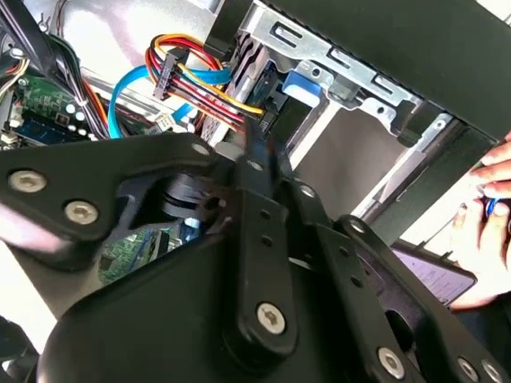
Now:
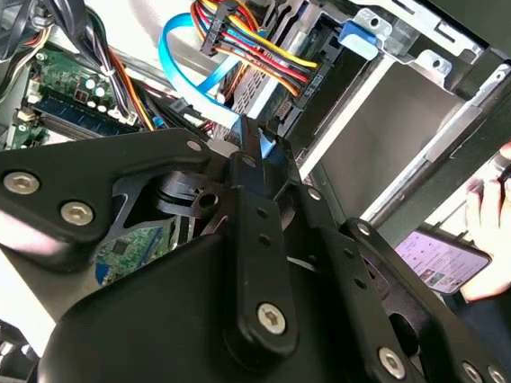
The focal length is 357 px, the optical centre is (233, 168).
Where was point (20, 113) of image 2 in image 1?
[3, 136]
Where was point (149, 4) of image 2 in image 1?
[127, 31]
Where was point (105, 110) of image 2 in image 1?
[85, 133]
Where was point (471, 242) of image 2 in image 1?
[456, 262]
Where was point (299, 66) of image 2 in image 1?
[246, 112]
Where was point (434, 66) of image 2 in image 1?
[379, 112]
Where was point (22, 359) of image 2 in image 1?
[1, 376]
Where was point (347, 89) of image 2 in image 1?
[297, 131]
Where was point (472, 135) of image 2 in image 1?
[417, 180]
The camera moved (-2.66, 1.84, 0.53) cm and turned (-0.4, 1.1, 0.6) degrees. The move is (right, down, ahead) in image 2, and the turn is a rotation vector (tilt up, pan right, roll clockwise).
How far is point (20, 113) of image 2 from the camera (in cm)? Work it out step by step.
Match in image 1: (3, 136)
Lens distortion: small
Corrected for the turn = (3, 136) rotated by (0.4, -1.1, -0.6) degrees = (-7, 136)
Shift in x = -7 - 20 = -27 px
Pixels from centre = -7 - 233 = -240 px
Depth = (focal length · move right - pixels from centre · move ahead) / shift = (357 · (-2.66) - (-240) · 0.53) / (-27) = (-949.62 - (-127.2)) / (-27) = -822.42 / (-27) = 30.5 cm
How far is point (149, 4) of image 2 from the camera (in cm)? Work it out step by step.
Match in image 1: (127, 31)
Lens distortion: small
Corrected for the turn = (127, 31) rotated by (0.4, -1.1, -0.6) degrees = (118, 28)
Shift in x = 118 - 149 = -31 px
Pixels from centre = 118 - 233 = -115 px
Depth = (focal length · move right - pixels from centre · move ahead) / shift = (357 · (-2.66) - (-115) · 0.53) / (-31) = (-949.62 - (-60.95)) / (-31) = -888.67 / (-31) = 28.7 cm
